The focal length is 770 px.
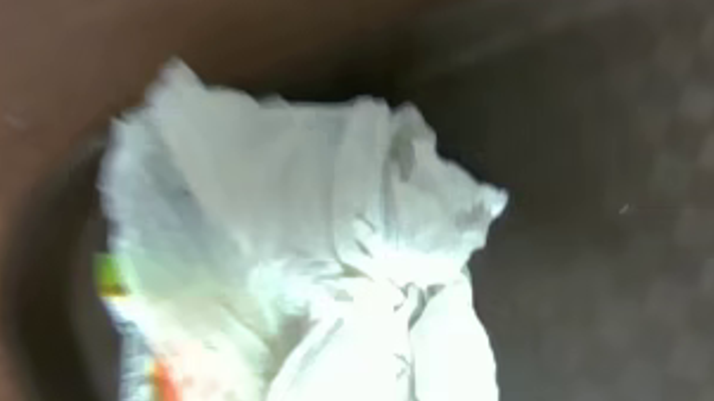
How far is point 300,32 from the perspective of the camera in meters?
0.250

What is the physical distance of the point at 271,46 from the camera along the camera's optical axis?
25.0 centimetres

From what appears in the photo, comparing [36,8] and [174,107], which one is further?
[36,8]

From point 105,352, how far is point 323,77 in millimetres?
102

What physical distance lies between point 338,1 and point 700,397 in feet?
0.544

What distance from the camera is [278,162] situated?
21.9 cm

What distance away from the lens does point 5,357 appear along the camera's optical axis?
0.232 meters

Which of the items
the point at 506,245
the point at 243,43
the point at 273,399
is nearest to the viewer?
the point at 273,399

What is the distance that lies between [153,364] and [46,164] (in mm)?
73

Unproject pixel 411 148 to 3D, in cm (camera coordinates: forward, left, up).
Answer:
(21.9, -1.6, 1.5)

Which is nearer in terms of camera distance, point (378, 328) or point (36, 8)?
point (378, 328)

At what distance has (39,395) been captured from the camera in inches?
8.90

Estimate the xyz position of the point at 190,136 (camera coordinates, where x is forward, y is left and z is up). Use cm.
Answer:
(22.0, 4.3, 1.7)

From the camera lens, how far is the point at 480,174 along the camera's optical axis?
23.3cm

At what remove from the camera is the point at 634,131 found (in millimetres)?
230

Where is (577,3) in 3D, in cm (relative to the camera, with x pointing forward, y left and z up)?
(24.0, -7.0, 6.3)

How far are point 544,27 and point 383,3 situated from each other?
0.052 metres

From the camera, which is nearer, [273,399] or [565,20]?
[273,399]

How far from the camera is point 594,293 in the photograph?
0.729 ft

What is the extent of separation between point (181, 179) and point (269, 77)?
0.046m

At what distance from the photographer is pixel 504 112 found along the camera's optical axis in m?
0.236

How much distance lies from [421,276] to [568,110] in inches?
2.83

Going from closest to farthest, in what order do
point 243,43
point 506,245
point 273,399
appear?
point 273,399
point 506,245
point 243,43
